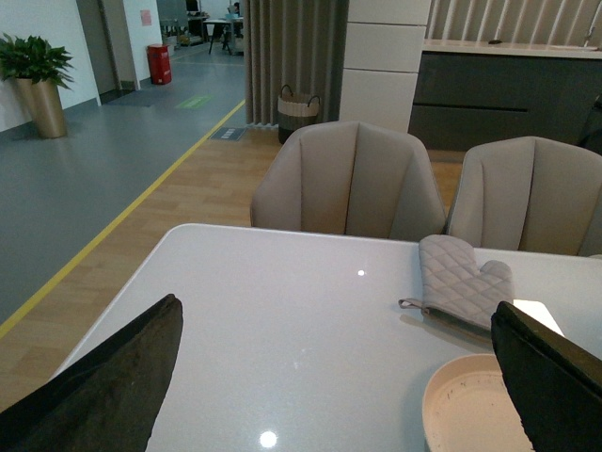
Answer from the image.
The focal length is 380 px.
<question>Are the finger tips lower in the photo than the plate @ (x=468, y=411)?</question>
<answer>No.</answer>
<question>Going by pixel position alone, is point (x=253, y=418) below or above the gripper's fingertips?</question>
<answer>Below.</answer>
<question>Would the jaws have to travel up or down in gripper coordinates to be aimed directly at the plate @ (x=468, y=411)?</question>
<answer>Down.</answer>
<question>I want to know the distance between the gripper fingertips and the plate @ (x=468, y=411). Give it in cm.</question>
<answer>43.9cm.</answer>
